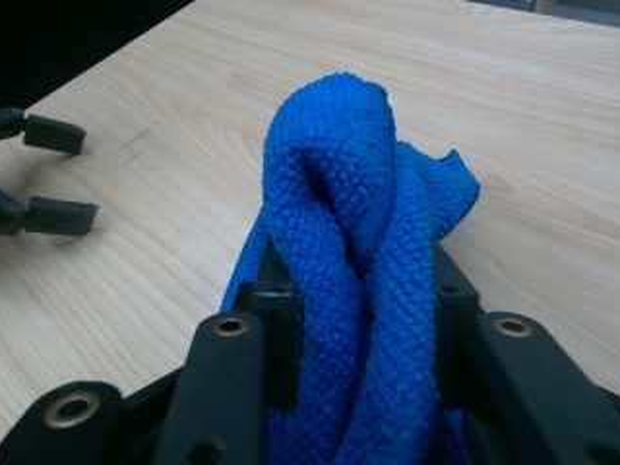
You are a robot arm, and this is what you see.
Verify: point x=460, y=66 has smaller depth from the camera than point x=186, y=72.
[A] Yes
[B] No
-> [A]
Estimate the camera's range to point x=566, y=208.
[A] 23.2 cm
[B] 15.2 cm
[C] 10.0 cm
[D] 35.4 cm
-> [A]
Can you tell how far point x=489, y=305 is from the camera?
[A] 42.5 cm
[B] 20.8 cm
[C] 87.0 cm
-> [B]
